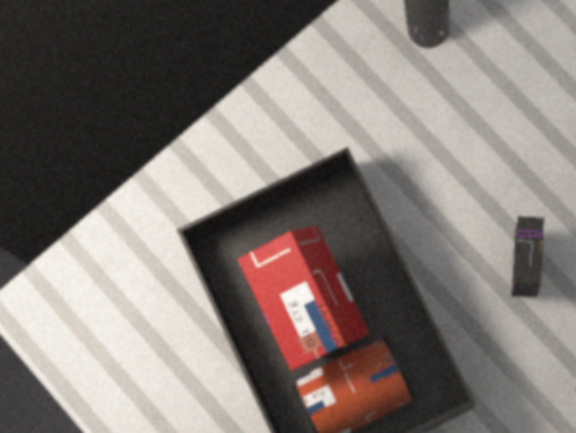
Q1. From where this photo was taken, how far away is the box at pixel (527, 257) in m? Leave out the unit.
A1. 1.44

Q2. distance from camera to the spot at (547, 353) in m? Leave out the unit.
A2. 1.50

Q3. Which of these two is further from the camera: the spot at (0, 340), the can at pixel (352, 390)?
A3. spot at (0, 340)

Q4. how far away is the bottle at pixel (426, 8) from the camera in this shot
(Unit: m) Leave out the unit.
A4. 1.48

